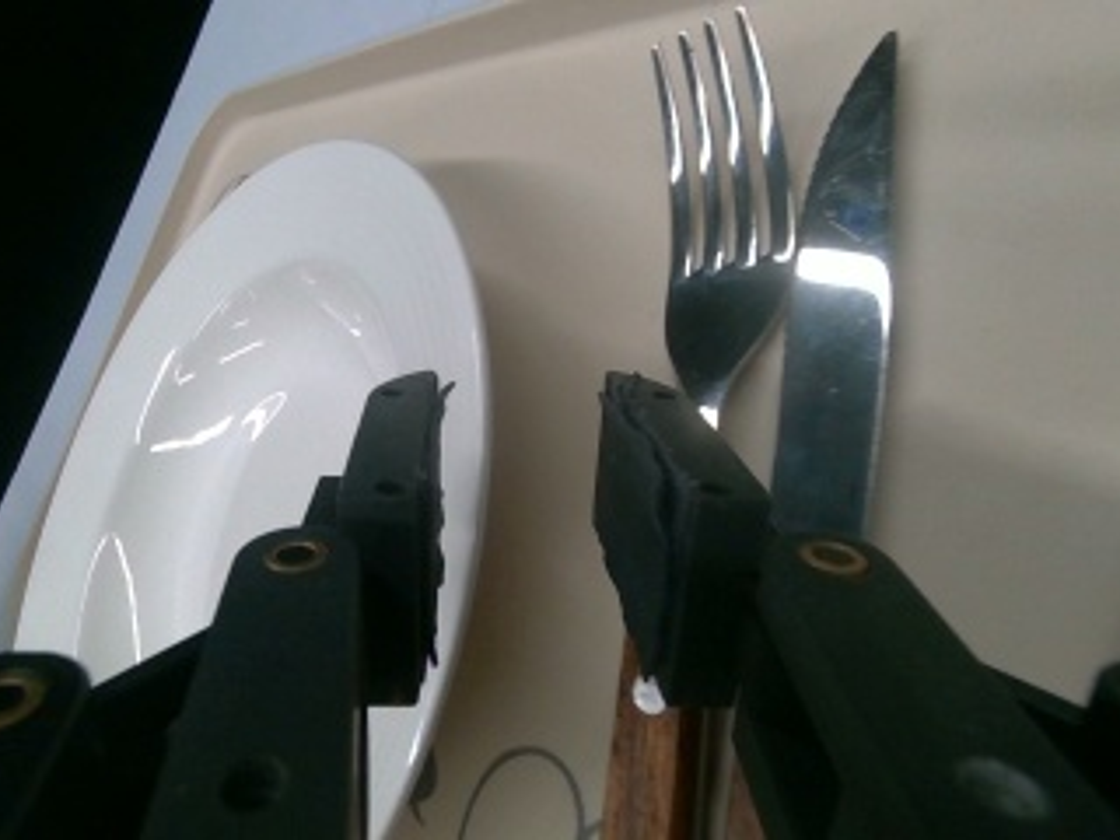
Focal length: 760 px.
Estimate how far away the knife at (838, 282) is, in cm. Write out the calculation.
Actual size ≈ 1.4 cm
Opposite edges: (796, 279), (890, 287)
Apparent size = √((890 - 796)² + (287 - 279)²) = 94 px
Depth = focal length × actual size / apparent size = 760 × 1.4 / 94 = 11.3 cm
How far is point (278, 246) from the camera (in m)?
0.21
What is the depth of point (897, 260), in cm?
11.4
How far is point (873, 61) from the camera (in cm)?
12.3
